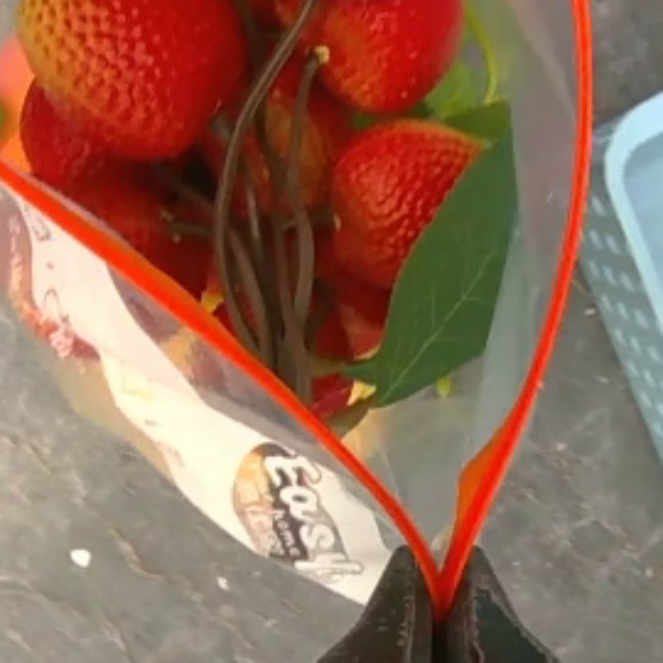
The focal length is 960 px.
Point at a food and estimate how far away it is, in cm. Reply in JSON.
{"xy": [401, 165], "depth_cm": 18.1}
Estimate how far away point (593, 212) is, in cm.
33.6
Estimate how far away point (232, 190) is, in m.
0.175
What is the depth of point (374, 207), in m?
0.182
